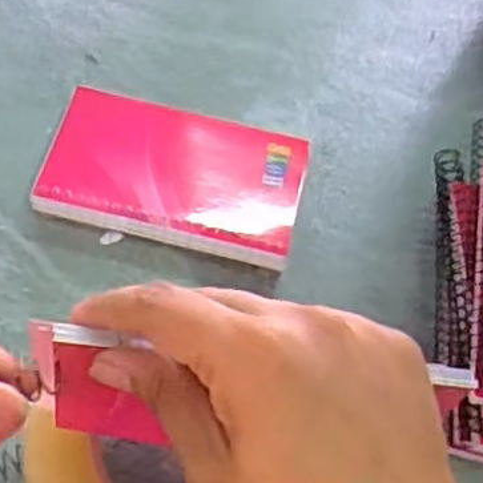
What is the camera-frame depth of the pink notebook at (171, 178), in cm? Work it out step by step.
Opposite edges: (49, 146), (298, 206)
Actual size across the line of sight ≈ 13.5 cm
Size in pixels = √((298 - 49)² + (206 - 146)²) = 256 px
Focal length ≈ 860 px
Depth = focal length × actual size / size in pixels = 860 × 13.5 / 256 = 45.4 cm
